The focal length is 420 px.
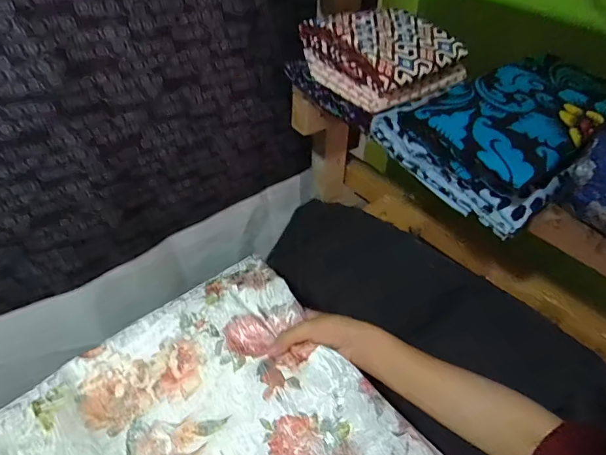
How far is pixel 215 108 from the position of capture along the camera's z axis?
65.5 centimetres

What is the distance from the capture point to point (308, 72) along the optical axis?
0.579 meters

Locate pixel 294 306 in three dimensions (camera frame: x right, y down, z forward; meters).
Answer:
(-0.009, 0.091, 0.477)

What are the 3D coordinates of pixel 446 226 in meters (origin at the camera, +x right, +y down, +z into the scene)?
(0.243, -0.002, 0.695)

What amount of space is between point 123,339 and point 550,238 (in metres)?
0.481

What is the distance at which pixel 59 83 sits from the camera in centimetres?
48.9

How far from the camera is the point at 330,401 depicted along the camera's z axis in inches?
16.36

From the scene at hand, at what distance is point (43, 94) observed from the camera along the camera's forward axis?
0.483 meters

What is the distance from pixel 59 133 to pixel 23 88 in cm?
6.3

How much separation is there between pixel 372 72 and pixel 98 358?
453 mm

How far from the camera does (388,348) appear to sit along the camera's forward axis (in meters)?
0.443

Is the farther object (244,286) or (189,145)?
(189,145)

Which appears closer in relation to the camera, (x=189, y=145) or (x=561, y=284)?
(x=561, y=284)

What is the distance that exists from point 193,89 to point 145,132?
9.2 centimetres

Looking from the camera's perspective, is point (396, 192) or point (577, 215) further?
point (396, 192)

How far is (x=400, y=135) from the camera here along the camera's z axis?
468mm

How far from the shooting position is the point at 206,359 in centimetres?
45.9

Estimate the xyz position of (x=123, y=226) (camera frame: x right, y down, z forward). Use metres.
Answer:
(-0.275, -0.002, 0.645)

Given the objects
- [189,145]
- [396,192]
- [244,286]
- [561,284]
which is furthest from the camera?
[396,192]

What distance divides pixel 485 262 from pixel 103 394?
568 mm

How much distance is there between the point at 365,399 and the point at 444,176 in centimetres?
24.8

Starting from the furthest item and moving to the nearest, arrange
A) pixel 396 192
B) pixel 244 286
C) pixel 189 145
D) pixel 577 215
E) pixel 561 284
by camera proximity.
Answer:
pixel 396 192 → pixel 189 145 → pixel 561 284 → pixel 244 286 → pixel 577 215

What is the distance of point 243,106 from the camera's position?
0.687m
